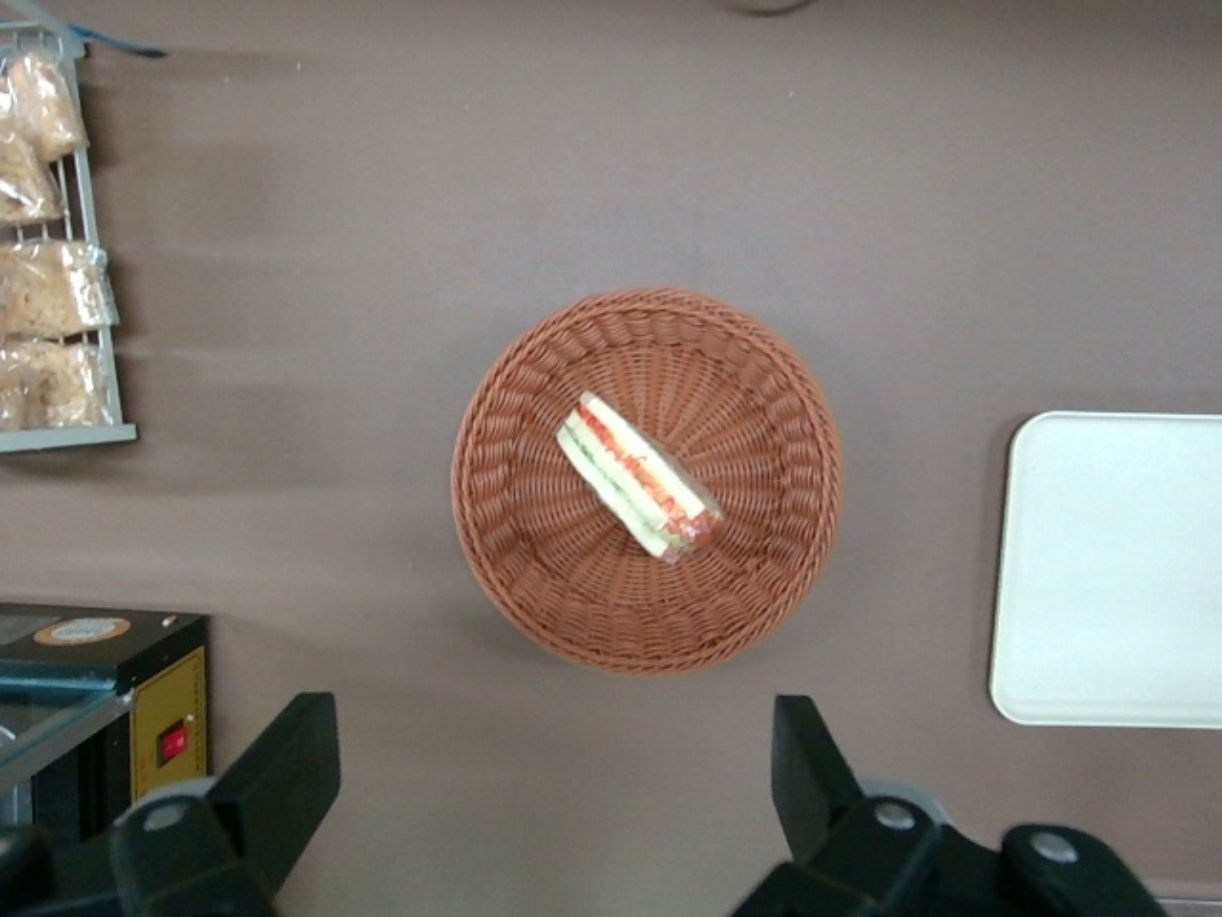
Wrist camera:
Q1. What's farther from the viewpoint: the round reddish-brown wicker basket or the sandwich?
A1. The round reddish-brown wicker basket

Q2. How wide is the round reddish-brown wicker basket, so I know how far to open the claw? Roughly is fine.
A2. 29 cm

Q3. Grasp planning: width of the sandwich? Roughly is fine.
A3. 5 cm

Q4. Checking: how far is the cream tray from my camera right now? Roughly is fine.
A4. 61 cm

